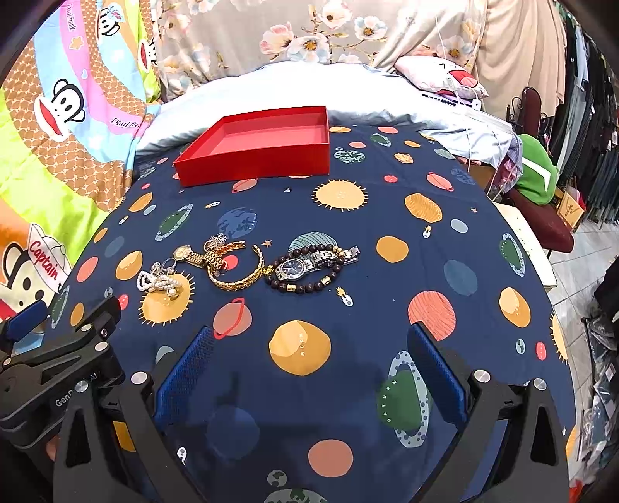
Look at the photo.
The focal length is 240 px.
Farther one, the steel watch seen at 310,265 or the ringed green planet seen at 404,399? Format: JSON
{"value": "steel watch"}
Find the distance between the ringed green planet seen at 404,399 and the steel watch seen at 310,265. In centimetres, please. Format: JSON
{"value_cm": 14.3}
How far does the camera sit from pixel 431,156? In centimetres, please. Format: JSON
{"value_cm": 38.2}
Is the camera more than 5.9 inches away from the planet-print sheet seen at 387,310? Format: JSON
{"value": true}
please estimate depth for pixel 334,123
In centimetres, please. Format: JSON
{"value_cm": 49.8}
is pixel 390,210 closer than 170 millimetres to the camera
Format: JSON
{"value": false}
